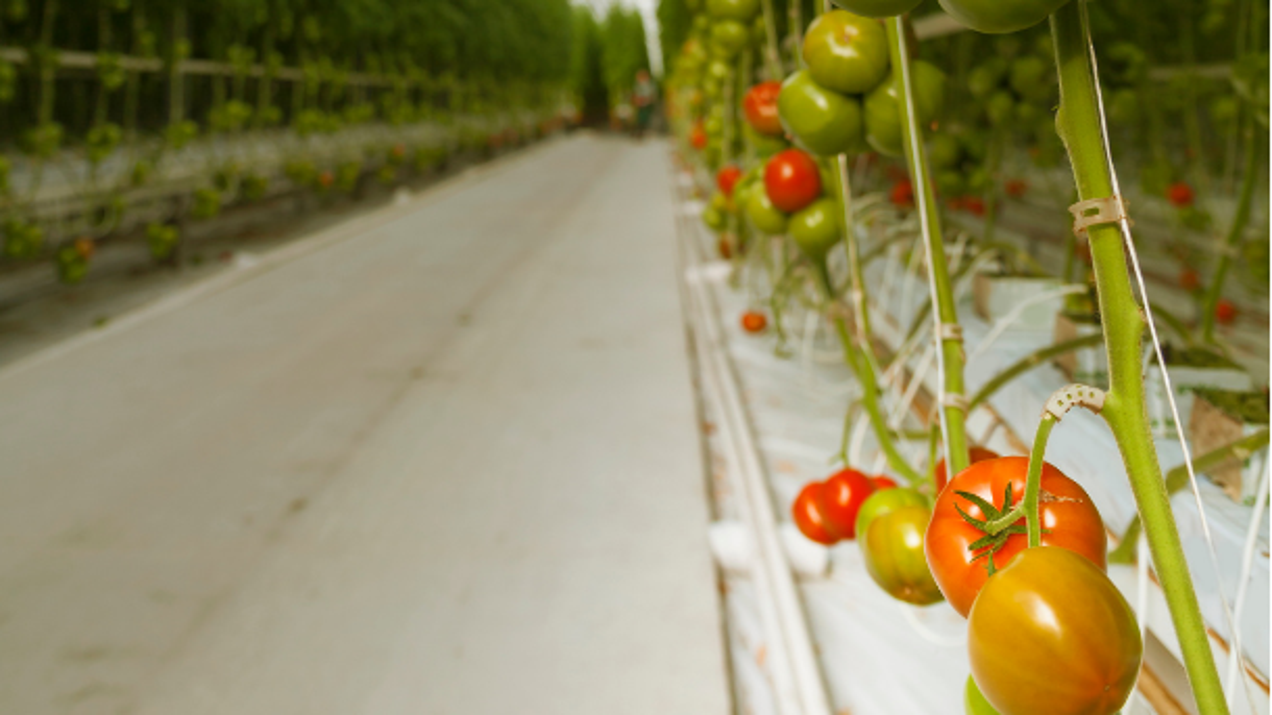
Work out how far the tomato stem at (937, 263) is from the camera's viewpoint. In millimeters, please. around 697 mm
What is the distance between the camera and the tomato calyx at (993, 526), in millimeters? around 487 mm
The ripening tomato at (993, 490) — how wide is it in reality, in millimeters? around 76 mm
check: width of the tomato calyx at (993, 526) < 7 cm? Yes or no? yes
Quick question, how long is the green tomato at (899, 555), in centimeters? around 7.1 cm
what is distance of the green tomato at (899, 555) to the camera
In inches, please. around 27.6 in
